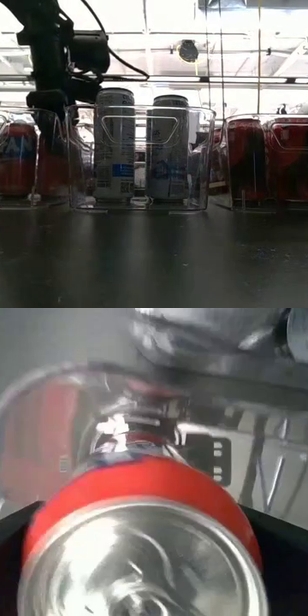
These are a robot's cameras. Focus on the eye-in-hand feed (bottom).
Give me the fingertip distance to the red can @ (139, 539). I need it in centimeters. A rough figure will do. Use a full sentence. The straight-line distance between the gripper tips and the red can @ (139, 539) is 5 cm.
